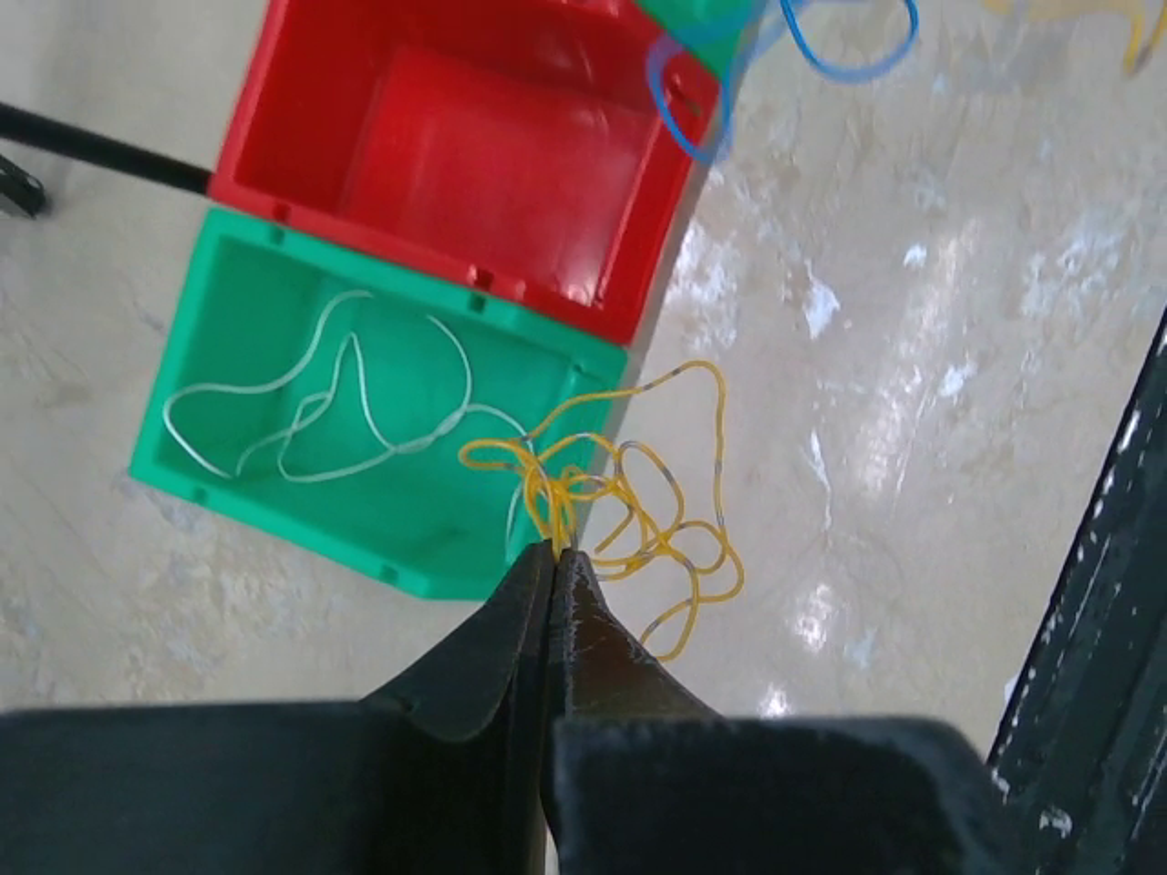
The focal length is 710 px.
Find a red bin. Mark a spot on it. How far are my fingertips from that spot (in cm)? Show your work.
Where the fingertips would meet: pixel (555, 561), depth ~ 14.8 cm
Red bin: pixel (480, 144), depth ~ 34.6 cm
Ahead = object depth - fingertip depth = 34.6 - 14.8 = 19.8 cm
Right of the fingertips ~ -4.8 cm
Down from the fingertips ~ -17.0 cm
Straight-line distance = sqrt(ahead**2 + right**2 + down**2) = sqrt(19.8**2 + (-4.8)**2 + (-17.0)**2) = 26.5 cm
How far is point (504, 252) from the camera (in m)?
0.346
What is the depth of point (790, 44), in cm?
32.6
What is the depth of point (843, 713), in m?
0.034
